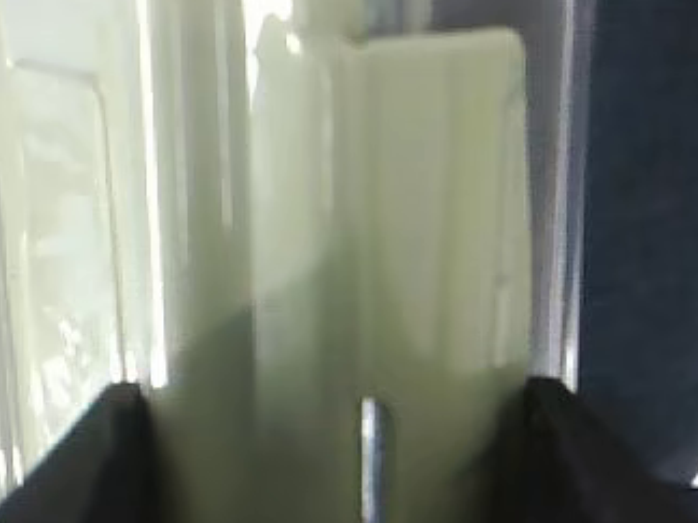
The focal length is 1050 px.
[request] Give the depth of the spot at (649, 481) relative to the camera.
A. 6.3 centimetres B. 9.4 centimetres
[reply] B
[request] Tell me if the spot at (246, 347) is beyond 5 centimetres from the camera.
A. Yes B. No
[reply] A
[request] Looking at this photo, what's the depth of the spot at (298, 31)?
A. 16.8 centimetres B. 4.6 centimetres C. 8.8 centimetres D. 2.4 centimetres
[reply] C
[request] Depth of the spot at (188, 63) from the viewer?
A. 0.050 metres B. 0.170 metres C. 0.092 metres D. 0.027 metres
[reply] C
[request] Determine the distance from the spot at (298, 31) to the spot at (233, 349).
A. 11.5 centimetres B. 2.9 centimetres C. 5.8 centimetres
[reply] B
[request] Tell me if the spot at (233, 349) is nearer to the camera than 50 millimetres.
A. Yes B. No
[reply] B
